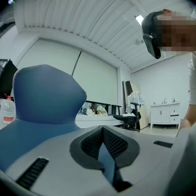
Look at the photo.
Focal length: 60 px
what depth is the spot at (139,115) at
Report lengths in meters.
1.245 meters from the camera.
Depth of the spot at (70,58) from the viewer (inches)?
Depth: 63.5 inches.
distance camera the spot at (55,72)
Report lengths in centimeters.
It's 36.2 centimeters away.
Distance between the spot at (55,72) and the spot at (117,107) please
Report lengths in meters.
Roughly 2.320 meters.
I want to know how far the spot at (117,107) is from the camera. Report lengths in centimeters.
Approximately 230.4 centimeters.
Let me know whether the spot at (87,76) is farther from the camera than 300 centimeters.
nope
